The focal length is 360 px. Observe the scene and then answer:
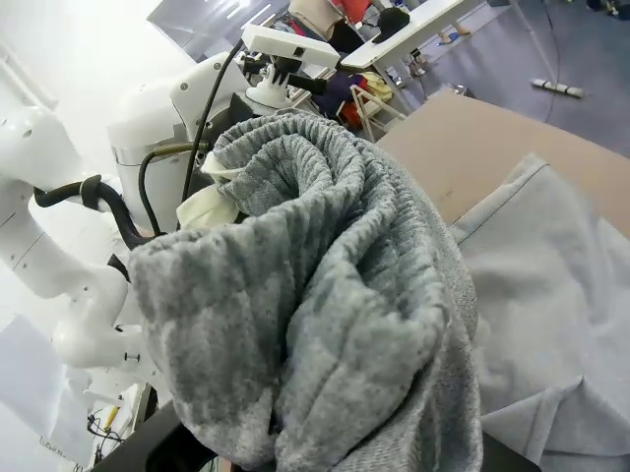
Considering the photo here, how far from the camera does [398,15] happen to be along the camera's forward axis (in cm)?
148.7

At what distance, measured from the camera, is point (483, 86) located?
2.378m

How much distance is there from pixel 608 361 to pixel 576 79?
7.597 feet

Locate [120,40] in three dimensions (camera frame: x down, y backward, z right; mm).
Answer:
(-2314, -3128, -2184)

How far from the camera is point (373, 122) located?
2809 mm

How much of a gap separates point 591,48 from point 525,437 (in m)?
2.734

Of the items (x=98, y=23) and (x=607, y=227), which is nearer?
(x=607, y=227)

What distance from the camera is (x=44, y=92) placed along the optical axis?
3.000 metres

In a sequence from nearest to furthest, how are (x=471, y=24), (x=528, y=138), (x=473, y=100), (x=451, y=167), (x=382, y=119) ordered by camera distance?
(x=528, y=138) → (x=451, y=167) → (x=473, y=100) → (x=382, y=119) → (x=471, y=24)

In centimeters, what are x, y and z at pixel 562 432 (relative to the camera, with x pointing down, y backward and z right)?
(12.7, -17.8, 17.0)

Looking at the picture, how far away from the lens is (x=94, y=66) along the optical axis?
10.344 feet

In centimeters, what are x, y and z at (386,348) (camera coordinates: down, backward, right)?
(2.3, -7.6, 1.6)

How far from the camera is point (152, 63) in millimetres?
3357

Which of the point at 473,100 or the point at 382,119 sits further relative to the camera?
the point at 382,119

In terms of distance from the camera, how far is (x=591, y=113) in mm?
1392

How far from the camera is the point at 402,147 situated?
625mm

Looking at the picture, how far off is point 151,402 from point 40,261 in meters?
0.514

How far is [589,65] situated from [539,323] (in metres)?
2.409

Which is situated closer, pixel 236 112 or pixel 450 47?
pixel 236 112

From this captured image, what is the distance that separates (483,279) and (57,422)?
923 millimetres

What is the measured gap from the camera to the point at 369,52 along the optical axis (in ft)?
5.029

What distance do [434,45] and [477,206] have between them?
4.207 metres

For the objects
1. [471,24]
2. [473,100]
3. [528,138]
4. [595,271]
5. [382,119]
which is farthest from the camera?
[471,24]
